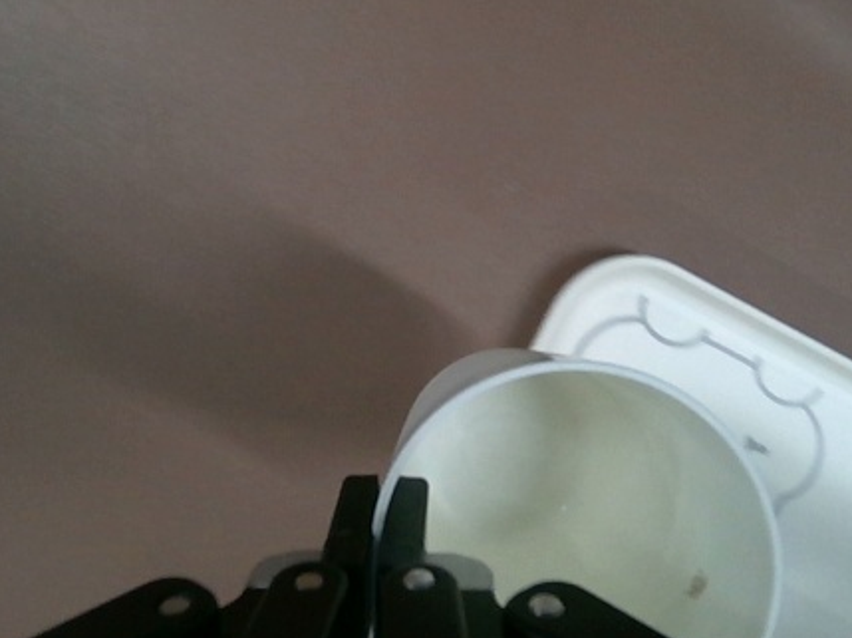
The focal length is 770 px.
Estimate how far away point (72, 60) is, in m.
0.267
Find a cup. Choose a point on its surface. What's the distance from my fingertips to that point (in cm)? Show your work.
Where the fingertips would meet: pixel (383, 550), depth ≈ 16.4 cm
Cup: pixel (572, 470), depth ≈ 21.7 cm
Forward = object depth − fingertip depth = 21.7 − 16.4 = 5.3 cm
Right of the fingertips ≈ 5.0 cm
Down from the fingertips ≈ -0.3 cm
Distance = √(forward² + right² + down²) = √(5.3² + 5.0² + (-0.3)²) = 7.3 cm
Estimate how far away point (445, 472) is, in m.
0.223
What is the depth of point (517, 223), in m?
0.279
